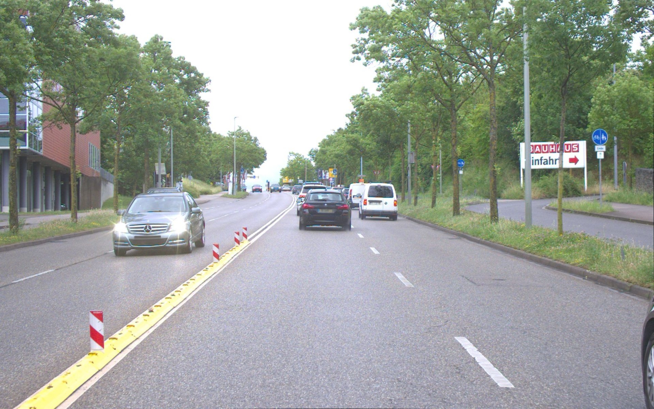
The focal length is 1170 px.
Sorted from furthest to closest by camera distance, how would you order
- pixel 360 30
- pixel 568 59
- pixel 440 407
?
pixel 360 30 → pixel 568 59 → pixel 440 407

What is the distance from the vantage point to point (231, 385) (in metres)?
9.06

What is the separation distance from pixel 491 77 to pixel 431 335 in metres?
34.2

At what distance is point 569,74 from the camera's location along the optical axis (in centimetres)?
2601

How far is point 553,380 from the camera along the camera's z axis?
9.51 meters

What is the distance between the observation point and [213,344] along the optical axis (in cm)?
1122

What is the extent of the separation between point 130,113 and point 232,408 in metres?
49.0

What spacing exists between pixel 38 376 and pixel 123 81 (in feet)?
121

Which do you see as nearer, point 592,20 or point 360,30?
point 592,20

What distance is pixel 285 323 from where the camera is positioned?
42.7 feet

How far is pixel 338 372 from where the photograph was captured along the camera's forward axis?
9.68m

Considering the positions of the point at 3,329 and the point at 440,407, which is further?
the point at 3,329

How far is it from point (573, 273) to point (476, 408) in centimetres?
1376

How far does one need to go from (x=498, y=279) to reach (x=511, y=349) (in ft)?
26.9

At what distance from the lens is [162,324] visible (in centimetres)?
1259

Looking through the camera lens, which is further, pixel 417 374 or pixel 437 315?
pixel 437 315

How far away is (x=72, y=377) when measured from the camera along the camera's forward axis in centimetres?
878

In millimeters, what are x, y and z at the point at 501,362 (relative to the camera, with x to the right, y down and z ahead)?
(1590, 1451, 10523)

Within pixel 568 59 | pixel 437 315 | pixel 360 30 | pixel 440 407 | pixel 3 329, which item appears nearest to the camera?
pixel 440 407

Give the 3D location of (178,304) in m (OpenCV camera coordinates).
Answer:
(-1.80, 1.27, 14.34)

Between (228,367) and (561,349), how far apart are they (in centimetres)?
346

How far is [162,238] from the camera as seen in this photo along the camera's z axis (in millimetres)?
26910

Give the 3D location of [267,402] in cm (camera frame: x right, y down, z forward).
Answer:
(-40, 142, 828)
